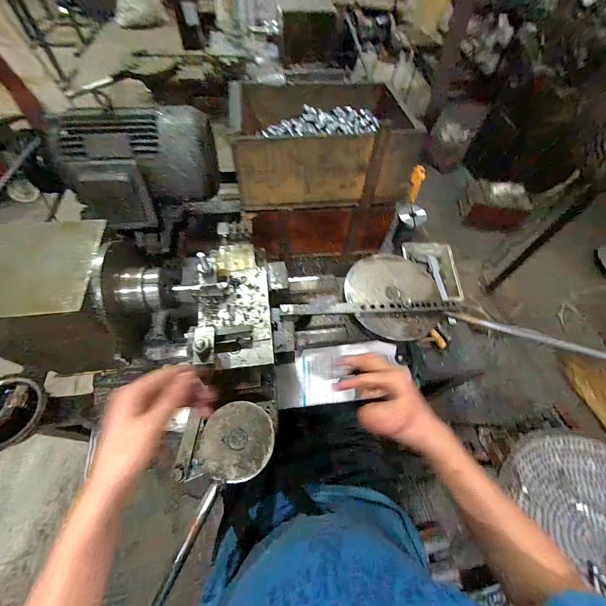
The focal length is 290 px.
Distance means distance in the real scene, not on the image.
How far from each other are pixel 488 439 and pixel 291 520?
46.2cm

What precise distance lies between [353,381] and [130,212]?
56.4 centimetres

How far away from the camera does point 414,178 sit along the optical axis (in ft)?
2.965

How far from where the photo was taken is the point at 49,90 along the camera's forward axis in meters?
0.685

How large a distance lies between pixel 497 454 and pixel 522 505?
0.306 ft

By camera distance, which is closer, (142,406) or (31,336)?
(142,406)

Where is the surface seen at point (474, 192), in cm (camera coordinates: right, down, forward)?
(112.4, -72.1, 189.9)

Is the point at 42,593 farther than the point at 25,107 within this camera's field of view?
No

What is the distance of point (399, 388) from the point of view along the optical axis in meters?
0.330

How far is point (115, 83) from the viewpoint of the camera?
1.039 m

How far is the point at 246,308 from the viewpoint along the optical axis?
473 mm

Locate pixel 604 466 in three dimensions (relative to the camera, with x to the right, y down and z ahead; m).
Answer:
(0.626, 0.339, 0.603)

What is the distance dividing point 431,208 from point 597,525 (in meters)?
2.098

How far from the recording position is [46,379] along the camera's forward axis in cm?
58.3

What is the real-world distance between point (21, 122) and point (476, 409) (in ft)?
4.256

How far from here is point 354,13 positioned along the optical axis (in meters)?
1.003

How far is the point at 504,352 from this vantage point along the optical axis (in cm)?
142.6

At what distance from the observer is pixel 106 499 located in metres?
0.239

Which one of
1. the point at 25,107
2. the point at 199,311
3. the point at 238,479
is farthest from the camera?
the point at 25,107

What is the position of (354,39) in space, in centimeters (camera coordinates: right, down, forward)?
(17.6, -90.0, 99.2)

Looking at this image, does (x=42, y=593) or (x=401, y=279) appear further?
(x=401, y=279)

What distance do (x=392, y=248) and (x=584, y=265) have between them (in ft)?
5.964

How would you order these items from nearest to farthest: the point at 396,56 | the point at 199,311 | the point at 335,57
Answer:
1. the point at 199,311
2. the point at 335,57
3. the point at 396,56
